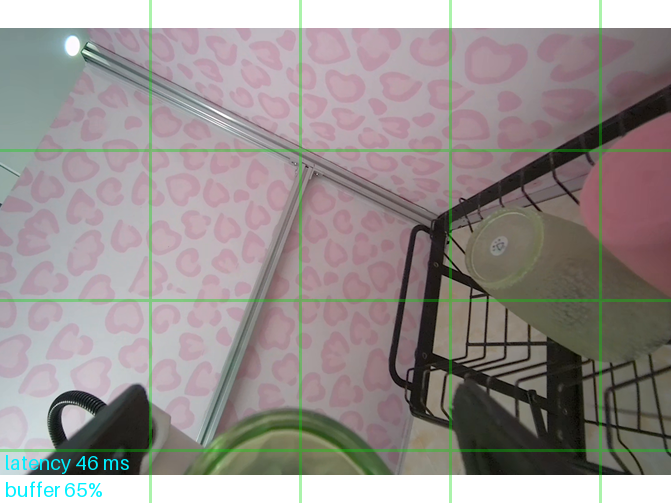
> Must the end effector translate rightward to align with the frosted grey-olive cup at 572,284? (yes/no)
Yes
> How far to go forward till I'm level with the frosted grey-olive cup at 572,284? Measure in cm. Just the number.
7.4
